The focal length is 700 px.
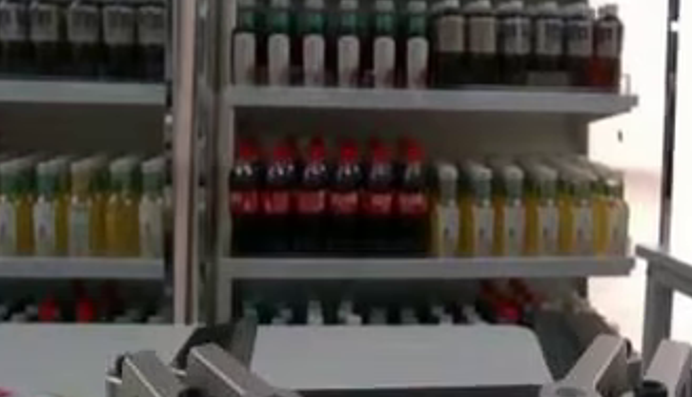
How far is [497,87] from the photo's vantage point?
150.3cm

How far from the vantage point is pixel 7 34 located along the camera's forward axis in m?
1.451

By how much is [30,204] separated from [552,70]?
113.5 cm

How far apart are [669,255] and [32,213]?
1242 mm

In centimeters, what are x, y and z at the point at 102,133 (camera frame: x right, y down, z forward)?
(-60.4, -16.3, 176.1)

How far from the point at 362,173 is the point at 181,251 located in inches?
16.01

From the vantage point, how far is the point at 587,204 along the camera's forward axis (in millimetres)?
1470

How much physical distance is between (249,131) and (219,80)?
290mm

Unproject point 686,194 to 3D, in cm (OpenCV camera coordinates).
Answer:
(102.7, -1.3, 204.4)

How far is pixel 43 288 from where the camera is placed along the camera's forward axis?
65.55 inches

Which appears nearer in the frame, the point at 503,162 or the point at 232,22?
the point at 232,22

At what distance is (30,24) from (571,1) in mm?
1288

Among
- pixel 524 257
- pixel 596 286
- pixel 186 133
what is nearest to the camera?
pixel 186 133

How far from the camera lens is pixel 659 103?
1890 millimetres

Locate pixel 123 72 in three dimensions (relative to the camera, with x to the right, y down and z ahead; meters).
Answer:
(-0.466, -0.266, 1.482)

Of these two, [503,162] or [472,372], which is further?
[503,162]

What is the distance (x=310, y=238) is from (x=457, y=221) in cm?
31.3

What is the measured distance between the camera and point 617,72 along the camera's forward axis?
1.484m

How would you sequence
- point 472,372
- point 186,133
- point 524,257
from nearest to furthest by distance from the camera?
point 472,372 → point 186,133 → point 524,257

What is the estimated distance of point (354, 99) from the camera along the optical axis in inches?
56.95

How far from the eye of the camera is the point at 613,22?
1465 millimetres

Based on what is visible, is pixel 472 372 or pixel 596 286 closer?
pixel 472 372

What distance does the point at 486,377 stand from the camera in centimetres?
62.1
